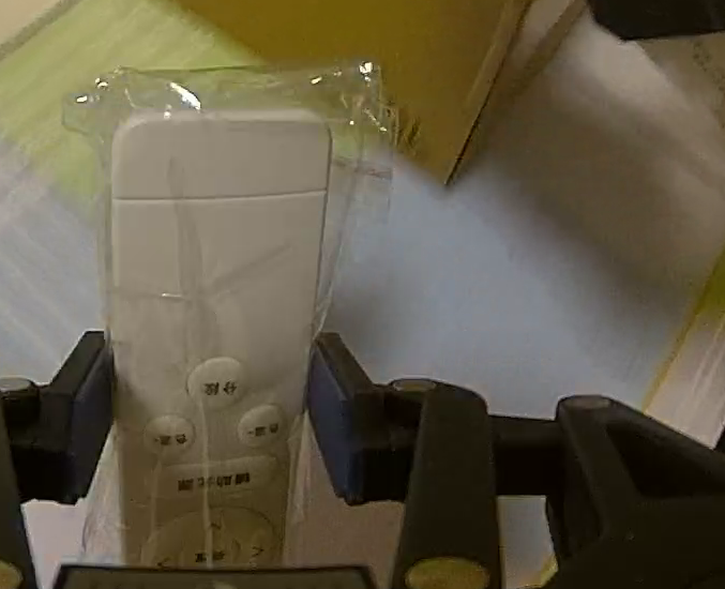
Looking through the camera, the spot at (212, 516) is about 153 millimeters away.
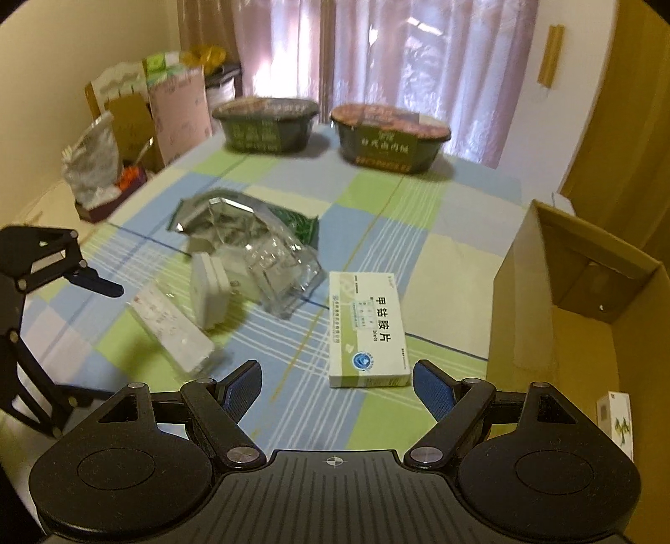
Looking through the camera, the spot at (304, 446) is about 236 millimeters away.
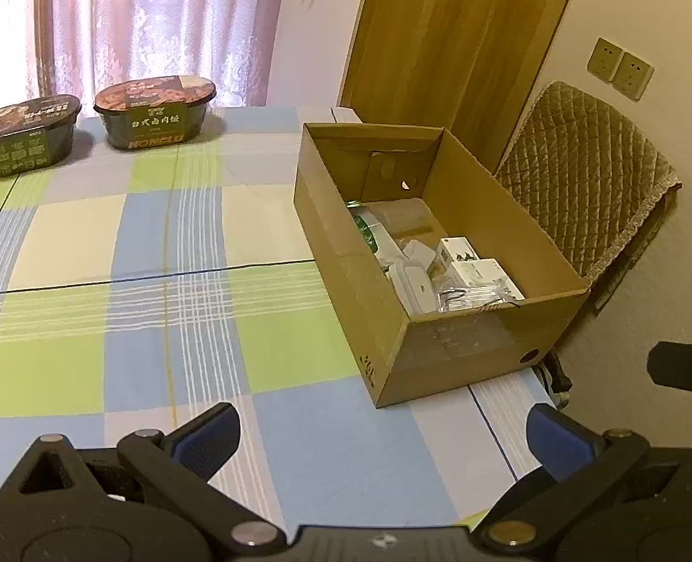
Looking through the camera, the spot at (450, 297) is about 457 millimeters away.
